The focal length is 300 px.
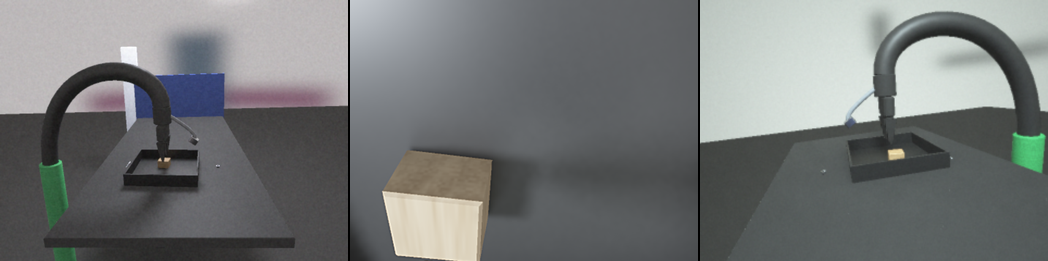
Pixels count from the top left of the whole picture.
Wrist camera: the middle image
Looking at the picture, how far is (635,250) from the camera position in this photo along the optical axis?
0.622ft

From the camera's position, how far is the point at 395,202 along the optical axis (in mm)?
129

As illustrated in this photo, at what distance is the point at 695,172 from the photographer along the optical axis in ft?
0.492

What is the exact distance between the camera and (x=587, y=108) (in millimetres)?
133

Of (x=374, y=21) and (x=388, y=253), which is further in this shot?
(x=388, y=253)

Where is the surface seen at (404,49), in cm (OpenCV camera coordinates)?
(-4.7, -3.2, 12.2)

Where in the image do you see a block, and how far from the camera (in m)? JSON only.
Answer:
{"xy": [438, 205], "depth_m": 0.129}

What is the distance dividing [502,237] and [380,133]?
0.310ft

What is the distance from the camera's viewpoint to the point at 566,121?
0.137 meters

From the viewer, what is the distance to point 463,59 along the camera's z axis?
4.85 inches

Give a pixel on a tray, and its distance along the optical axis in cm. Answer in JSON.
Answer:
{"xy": [563, 115], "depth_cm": 13.5}

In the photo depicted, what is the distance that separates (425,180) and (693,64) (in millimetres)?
122

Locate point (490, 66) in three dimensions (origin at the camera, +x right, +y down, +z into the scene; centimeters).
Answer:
(-1.3, -2.6, 12.4)

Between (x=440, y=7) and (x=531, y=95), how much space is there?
0.159 feet

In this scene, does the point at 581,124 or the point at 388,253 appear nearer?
the point at 581,124

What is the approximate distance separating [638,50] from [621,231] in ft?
0.369

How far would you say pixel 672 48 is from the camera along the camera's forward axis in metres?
0.115

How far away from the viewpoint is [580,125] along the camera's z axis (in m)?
0.138
